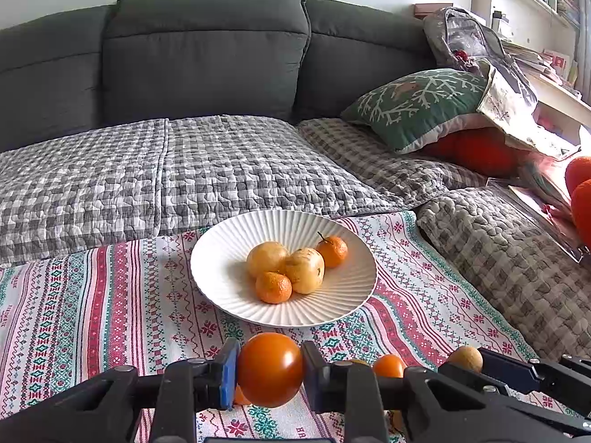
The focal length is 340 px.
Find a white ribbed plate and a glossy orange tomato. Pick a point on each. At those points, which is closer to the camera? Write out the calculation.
White ribbed plate: pixel (220, 253), depth ≈ 40.8 cm
Glossy orange tomato: pixel (270, 360), depth ≈ 12.7 cm
Comparison: 12.7 < 40.8
Answer: glossy orange tomato
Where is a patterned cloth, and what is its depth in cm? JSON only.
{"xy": [493, 231], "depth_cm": 42.2}
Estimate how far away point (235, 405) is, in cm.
28.3
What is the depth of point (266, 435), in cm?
25.8
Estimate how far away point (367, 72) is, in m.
0.89
